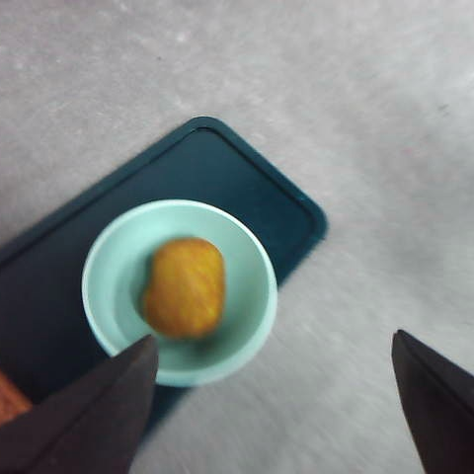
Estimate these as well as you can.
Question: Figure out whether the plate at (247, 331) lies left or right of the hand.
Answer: Left.

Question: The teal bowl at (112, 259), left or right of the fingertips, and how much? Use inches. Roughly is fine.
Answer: Left by 4in.

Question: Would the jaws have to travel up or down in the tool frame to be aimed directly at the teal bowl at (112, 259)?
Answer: Down.

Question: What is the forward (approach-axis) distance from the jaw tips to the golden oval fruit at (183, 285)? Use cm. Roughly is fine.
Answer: Approx. 17cm.

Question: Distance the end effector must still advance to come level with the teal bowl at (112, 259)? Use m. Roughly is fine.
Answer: Approx. 0.18m.

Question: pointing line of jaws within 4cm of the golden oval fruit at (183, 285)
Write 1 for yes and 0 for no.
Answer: 0

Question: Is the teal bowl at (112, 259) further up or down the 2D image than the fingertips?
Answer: Up.

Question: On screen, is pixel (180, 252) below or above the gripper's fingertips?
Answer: Above.

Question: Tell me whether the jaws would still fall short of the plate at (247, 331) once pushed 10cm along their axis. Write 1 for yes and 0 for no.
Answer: 1

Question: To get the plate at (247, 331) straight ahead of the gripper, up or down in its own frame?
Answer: Down.

